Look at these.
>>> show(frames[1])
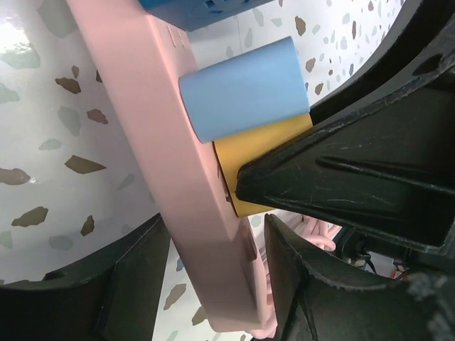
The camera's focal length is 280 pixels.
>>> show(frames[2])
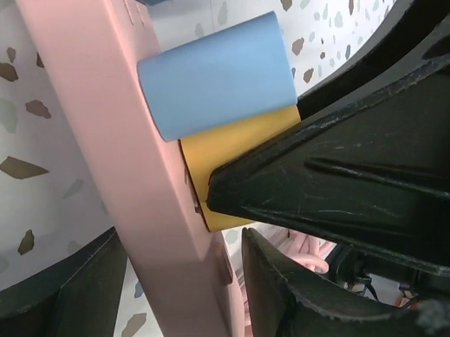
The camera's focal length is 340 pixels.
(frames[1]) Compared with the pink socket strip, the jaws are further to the right in the image.
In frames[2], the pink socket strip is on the left.
